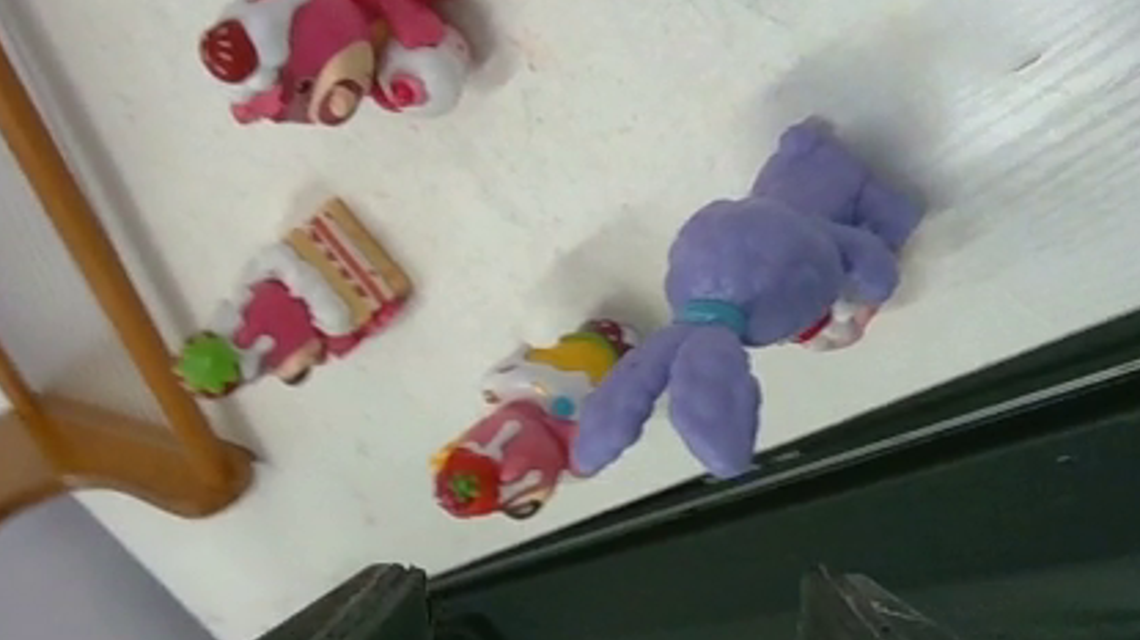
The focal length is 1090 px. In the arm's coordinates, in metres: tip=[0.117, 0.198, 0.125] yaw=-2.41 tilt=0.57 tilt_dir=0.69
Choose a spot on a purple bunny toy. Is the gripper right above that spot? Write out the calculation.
Purple bunny toy: at (762, 267)
Going straight down, the gripper lands at: (929, 100)
Gap right in the picture ~ -0.010 m
Gap up in the picture ~ -0.011 m
Picture right, in the arm's axes = (cos(yaw), sin(yaw)) = (cos(-2.41), sin(-2.41)) = (-0.744, -0.668)
Picture up, in the arm's axes = (-sin(yaw), cos(yaw)) = (0.668, -0.744)
Move = gap right * picture right + gap up * picture up = -0.010 * (-0.744, -0.668) + (-0.011) * (0.668, -0.744) = (0.000, 0.015) m
New position = tip + move = (0.117, 0.198) + (0.000, 0.015) = (0.117, 0.213) m
Length of the move = sqrt(0.000**2 + 0.015**2) = 0.015 m
Lined up (within 0.02 m)? 0.015 < 0.02, so yes
